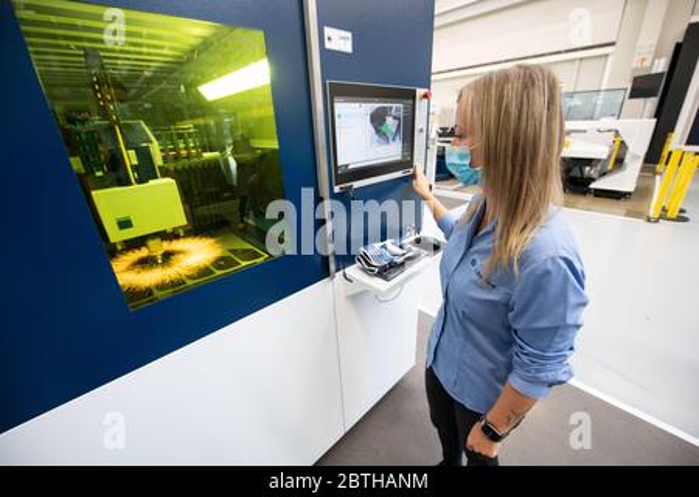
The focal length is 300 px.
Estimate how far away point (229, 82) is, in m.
0.984
